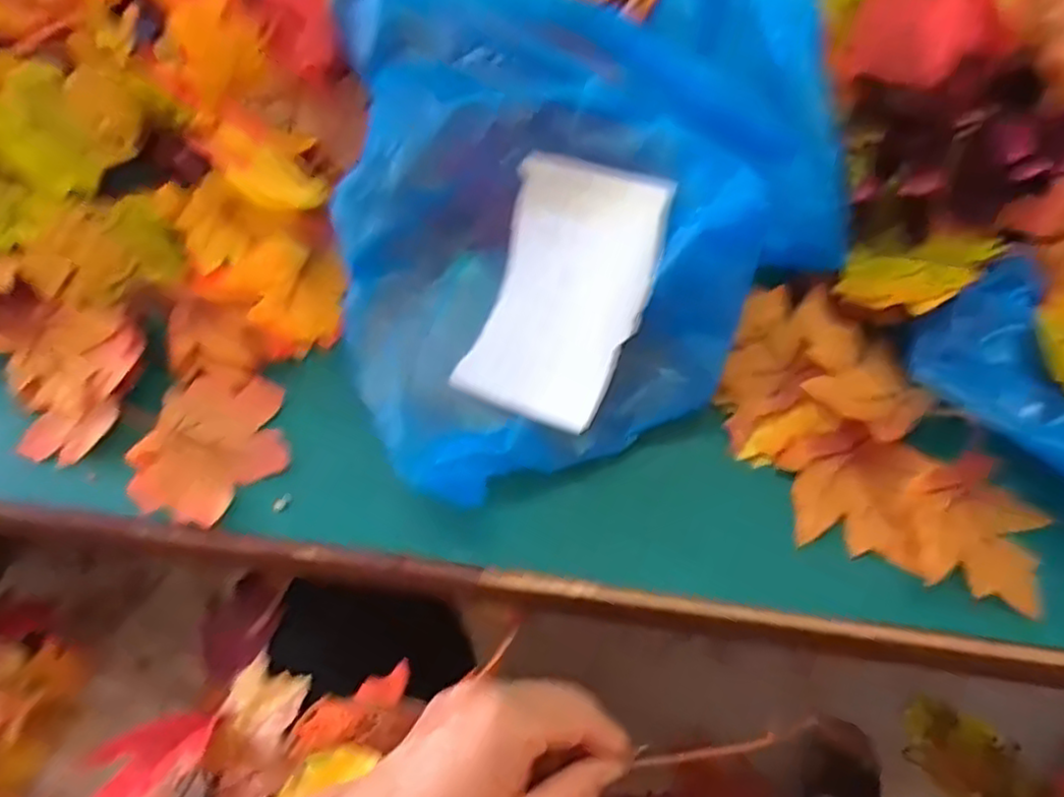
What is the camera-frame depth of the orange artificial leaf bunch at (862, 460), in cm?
37.2
